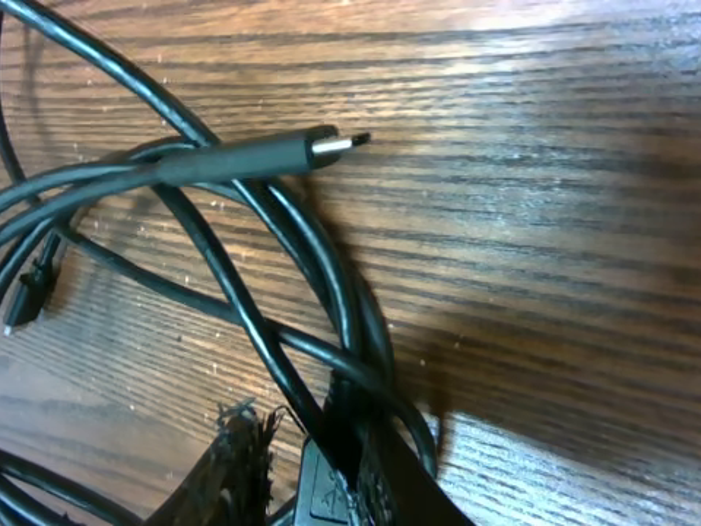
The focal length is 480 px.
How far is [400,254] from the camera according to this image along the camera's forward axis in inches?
4.01

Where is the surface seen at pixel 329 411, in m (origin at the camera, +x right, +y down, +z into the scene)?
(-0.005, 0.031, 0.101)

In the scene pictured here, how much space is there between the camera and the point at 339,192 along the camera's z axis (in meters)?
0.105

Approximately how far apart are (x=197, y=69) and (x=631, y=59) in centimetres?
9.2

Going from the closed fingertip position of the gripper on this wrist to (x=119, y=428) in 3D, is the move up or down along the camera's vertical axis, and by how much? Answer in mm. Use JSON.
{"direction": "down", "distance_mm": 27}

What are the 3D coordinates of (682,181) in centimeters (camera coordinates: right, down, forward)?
(5.2, -1.3, 7.7)

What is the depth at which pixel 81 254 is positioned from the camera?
155 mm

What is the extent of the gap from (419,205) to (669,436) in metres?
0.060

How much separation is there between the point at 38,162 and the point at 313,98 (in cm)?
11.2

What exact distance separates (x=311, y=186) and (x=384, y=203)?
0.060 ft

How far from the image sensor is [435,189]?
0.095 m

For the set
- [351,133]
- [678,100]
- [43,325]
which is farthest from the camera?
[43,325]

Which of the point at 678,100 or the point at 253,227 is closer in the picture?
the point at 678,100

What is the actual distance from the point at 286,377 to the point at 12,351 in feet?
0.533

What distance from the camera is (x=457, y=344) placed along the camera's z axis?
0.330 ft

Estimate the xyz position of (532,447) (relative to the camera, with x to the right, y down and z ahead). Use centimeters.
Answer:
(3.7, 3.7, 9.8)

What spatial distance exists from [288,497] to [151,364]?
60 millimetres

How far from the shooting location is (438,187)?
9.5 centimetres

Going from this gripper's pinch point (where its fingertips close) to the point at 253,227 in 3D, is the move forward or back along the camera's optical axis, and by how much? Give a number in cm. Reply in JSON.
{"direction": "forward", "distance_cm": 2.4}

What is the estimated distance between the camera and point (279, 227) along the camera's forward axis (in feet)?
0.322

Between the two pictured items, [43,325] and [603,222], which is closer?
[603,222]

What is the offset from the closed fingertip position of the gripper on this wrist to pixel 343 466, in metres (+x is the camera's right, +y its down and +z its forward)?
(0.005, 0.007, 0.002)

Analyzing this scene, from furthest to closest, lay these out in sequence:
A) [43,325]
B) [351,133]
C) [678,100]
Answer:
[43,325]
[351,133]
[678,100]

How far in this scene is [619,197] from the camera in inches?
3.20

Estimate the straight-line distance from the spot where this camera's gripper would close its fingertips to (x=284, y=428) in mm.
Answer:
38

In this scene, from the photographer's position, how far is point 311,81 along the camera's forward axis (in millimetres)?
102

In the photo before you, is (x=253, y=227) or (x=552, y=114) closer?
(x=552, y=114)
